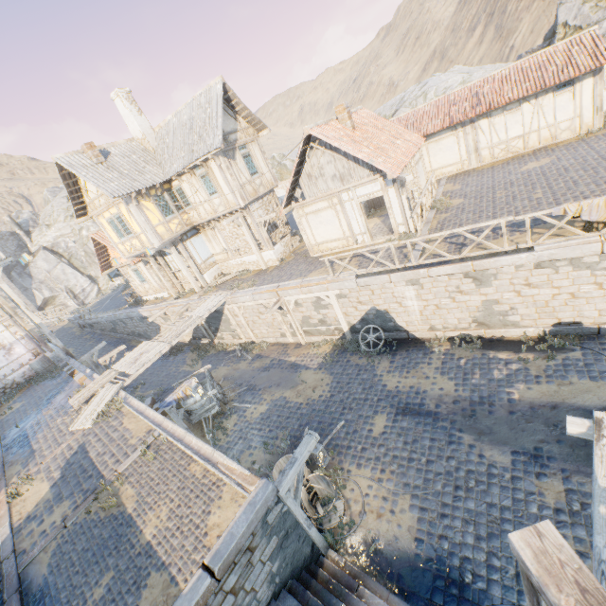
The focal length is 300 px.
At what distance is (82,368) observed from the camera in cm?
1719

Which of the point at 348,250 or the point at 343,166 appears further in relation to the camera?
the point at 348,250

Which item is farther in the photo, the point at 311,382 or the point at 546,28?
the point at 546,28

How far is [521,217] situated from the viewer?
9.06 metres

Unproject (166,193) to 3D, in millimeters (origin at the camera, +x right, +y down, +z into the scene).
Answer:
(-8220, -6570, 18203)

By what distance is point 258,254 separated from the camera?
18.8 m

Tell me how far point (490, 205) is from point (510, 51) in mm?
44915

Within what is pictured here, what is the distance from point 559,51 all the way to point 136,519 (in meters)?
27.5

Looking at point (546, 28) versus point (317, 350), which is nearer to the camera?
point (317, 350)

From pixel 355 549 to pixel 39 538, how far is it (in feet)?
25.9

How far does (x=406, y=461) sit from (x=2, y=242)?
2483 inches

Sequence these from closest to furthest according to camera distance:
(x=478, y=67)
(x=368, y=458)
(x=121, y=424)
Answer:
(x=368, y=458) < (x=121, y=424) < (x=478, y=67)

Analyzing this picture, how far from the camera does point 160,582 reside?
5.48 meters

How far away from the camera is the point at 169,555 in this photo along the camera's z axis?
5855 mm

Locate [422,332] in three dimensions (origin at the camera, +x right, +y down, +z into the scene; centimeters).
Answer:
(503, 125, 1273)

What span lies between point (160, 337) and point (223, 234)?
7777 millimetres

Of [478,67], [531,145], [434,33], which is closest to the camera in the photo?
[531,145]

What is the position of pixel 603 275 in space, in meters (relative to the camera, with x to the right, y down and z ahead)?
(8.83, -0.82, 8.90)

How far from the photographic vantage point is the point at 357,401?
11.5m

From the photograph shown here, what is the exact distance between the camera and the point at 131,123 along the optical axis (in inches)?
727

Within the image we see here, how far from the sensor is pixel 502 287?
10.4 m

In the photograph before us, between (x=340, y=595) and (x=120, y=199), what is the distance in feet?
61.6

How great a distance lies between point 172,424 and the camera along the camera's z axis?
917 centimetres
